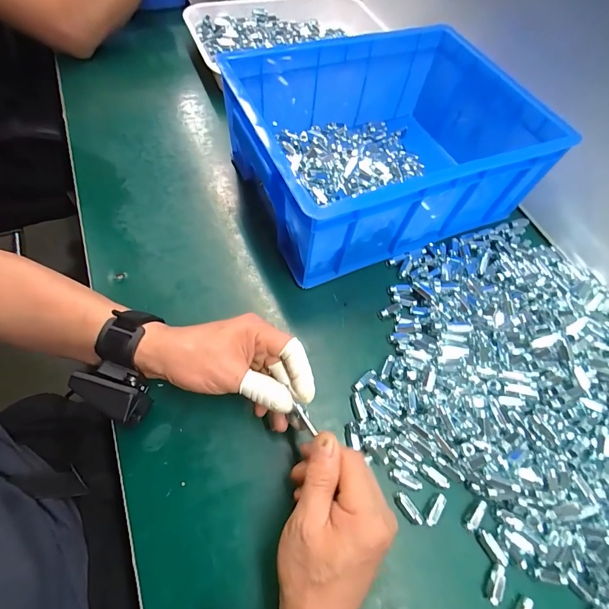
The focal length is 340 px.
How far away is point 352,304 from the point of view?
1.299 feet

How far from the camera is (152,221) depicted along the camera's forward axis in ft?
1.376

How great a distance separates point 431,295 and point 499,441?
0.158 meters

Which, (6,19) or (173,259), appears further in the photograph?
(6,19)

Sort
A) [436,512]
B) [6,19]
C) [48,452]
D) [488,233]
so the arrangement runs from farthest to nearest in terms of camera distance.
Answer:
[6,19]
[488,233]
[48,452]
[436,512]

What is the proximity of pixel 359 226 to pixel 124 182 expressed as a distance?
12.67 inches

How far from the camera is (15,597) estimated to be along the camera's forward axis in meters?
0.254

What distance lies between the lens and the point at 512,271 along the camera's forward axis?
0.401 metres

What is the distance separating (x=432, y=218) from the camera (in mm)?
421

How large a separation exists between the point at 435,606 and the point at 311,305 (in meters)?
0.290

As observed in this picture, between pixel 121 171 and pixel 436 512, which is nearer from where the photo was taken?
pixel 436 512

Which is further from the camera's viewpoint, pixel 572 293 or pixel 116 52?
pixel 116 52

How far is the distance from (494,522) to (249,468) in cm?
22.3

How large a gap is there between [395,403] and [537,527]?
0.146 m

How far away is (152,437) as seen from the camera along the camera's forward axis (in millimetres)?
307

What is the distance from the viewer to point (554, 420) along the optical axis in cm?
31.5

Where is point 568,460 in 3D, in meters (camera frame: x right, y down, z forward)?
(0.234, 0.138, 0.299)

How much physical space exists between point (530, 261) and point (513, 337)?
13.3cm

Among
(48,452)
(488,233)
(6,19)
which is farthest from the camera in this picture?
(6,19)

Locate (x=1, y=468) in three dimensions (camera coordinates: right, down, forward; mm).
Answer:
(-323, 175, 360)

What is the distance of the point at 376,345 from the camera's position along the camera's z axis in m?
0.370

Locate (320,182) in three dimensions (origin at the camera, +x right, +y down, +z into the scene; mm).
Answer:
(18, -138, 382)

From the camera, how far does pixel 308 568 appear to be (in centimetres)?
21.8
